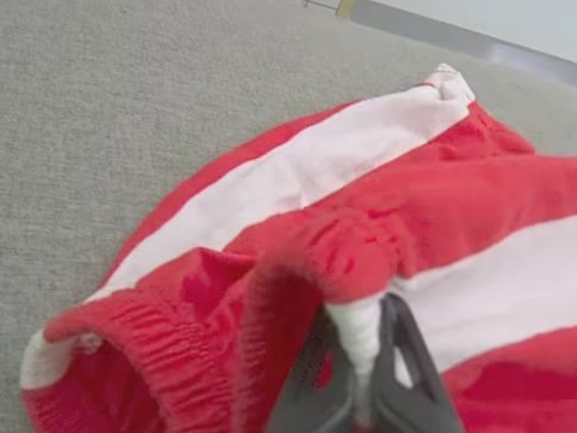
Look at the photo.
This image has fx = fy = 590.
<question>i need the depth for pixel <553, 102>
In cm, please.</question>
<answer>Roughly 42.8 cm.</answer>
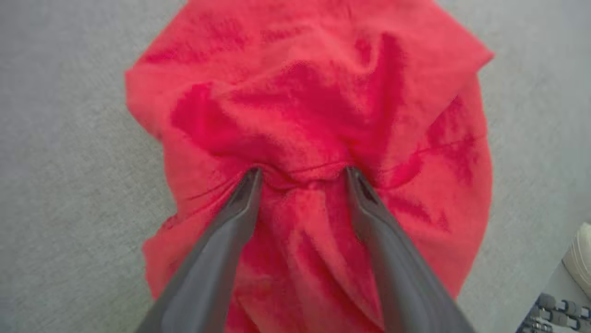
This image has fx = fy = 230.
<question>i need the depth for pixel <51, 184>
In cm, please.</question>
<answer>Roughly 11.6 cm.</answer>
